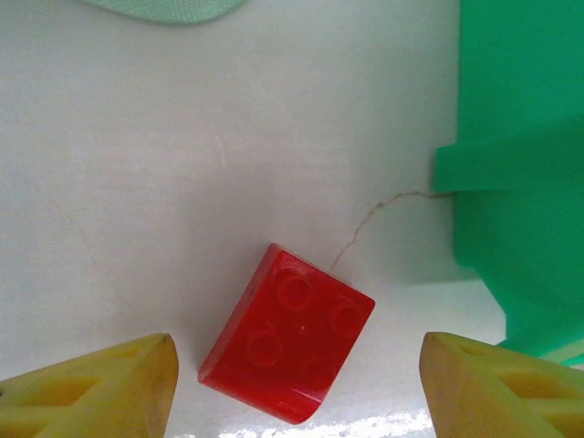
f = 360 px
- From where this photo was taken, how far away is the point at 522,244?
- 8.9 cm.
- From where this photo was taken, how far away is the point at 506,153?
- 9.1 cm.
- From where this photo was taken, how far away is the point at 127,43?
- 10.3 cm.
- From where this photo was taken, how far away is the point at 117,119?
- 10.4 cm.
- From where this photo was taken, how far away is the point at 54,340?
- 10.3 cm.
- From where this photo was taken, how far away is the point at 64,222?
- 10.2 cm.
